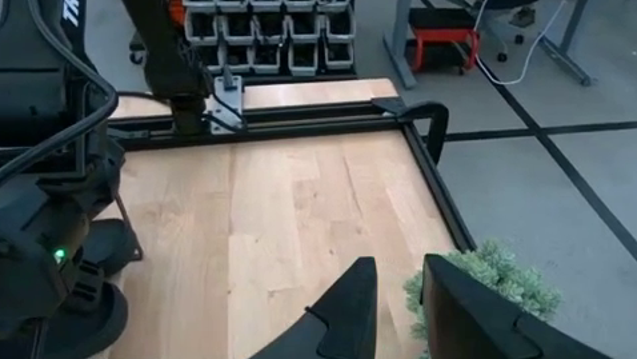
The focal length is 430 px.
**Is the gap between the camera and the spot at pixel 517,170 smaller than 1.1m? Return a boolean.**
false

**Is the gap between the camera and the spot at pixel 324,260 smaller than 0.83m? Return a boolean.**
true

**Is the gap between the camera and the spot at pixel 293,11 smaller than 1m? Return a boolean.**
false

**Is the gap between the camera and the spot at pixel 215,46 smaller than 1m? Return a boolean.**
false

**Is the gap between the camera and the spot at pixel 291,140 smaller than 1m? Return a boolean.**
true

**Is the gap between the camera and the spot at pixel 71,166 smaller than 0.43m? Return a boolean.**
true

